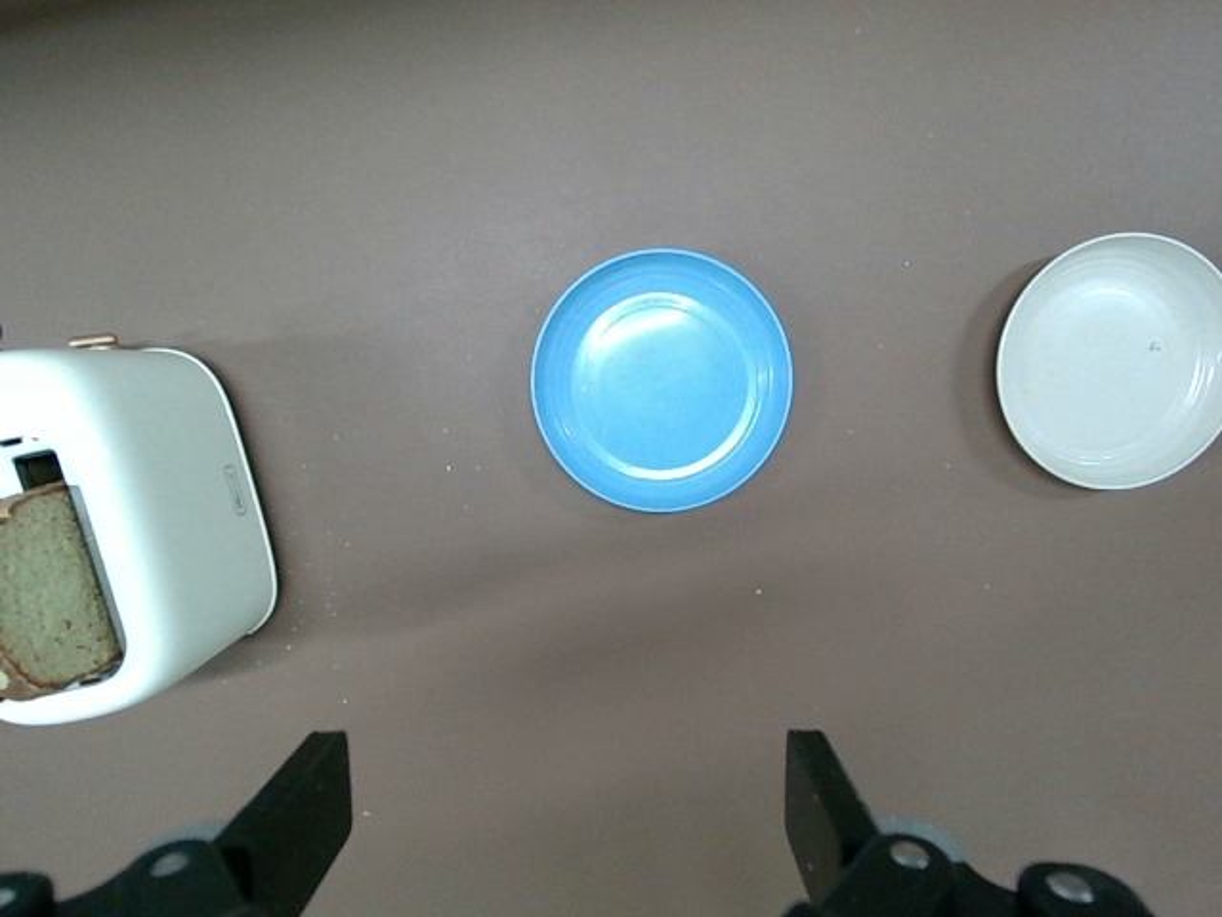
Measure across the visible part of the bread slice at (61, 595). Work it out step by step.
Physical span: about 11.6 cm
Opposite edges: (61, 484), (61, 690)
Apparent span = 690 - 484 = 206 px
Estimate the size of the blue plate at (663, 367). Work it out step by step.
Physical span: about 19.7 cm
Opposite edges: (662, 251), (662, 511)
Apparent span = 511 - 251 = 260 px
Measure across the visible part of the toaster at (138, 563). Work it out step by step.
Physical span: about 22.8 cm
Opposite edges: (138, 350), (138, 702)
Apparent span = 702 - 350 = 352 px
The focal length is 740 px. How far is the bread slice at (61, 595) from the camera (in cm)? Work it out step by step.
Depth = focal length * physical span / apparent span = 740 * 11.6 / 206 = 41.7 cm
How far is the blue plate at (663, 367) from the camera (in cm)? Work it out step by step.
Depth = focal length * physical span / apparent span = 740 * 19.7 / 260 = 56.1 cm
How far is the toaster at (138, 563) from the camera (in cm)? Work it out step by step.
Depth = focal length * physical span / apparent span = 740 * 22.8 / 352 = 47.9 cm
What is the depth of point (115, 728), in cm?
60.5
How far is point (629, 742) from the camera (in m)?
0.619
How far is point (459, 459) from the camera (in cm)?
58.6
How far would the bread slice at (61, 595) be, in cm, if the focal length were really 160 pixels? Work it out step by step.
Depth = focal length * physical span / apparent span = 160 * 11.6 / 206 = 9.0 cm
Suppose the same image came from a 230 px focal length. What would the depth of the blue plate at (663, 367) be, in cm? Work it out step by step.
Depth = focal length * physical span / apparent span = 230 * 19.7 / 260 = 17.4 cm
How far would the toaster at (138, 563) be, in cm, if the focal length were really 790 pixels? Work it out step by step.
Depth = focal length * physical span / apparent span = 790 * 22.8 / 352 = 51.2 cm
